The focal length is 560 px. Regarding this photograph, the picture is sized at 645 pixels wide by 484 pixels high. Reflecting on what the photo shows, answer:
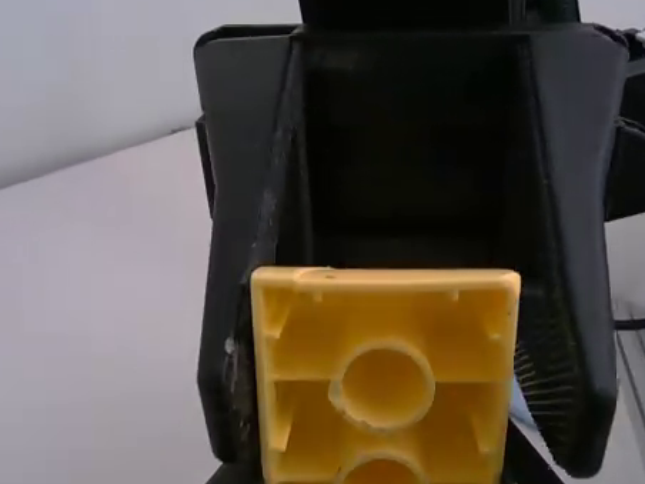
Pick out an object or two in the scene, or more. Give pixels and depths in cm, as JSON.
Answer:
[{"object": "yellow block", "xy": [388, 429], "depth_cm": 7.1}]

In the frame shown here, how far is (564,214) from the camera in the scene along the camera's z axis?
79mm

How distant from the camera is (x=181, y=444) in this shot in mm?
367

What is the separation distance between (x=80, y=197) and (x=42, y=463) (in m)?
0.29

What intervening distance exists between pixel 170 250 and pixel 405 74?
449mm

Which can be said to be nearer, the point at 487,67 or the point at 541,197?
the point at 541,197

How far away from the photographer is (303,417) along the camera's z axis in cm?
7.4

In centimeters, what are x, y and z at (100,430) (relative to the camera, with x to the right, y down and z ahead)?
(-13.5, 11.6, 35.3)

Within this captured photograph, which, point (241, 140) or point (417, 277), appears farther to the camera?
point (241, 140)

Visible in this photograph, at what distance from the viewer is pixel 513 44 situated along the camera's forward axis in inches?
4.52

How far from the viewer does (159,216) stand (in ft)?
1.90

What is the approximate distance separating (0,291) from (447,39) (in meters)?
0.40

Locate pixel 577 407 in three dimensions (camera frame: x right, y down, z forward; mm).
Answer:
(31, 20, 65)

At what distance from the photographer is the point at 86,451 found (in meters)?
0.34

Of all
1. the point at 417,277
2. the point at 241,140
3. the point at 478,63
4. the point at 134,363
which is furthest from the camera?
the point at 134,363

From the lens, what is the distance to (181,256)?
537 mm

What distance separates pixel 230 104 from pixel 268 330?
0.05m

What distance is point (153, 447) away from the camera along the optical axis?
35.7 cm
